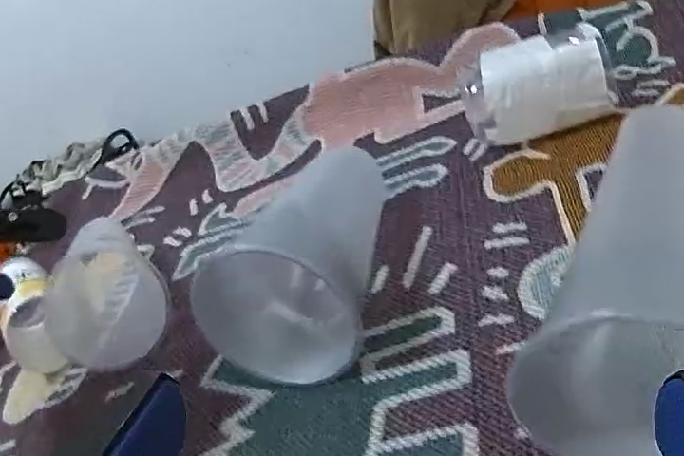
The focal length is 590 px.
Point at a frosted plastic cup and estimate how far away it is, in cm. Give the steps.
Location: (277, 302)
Opposite edges: (257, 213), (362, 327)
Size in pixels = √((362 − 257)² + (327 − 213)²) = 155 px
Actual size ≈ 7.6 cm
Distance = focal length × actual size / size in pixels = 590 × 7.6 / 155 = 28.9 cm
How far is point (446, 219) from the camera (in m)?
0.370
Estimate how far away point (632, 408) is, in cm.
21.2
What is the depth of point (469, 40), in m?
0.520
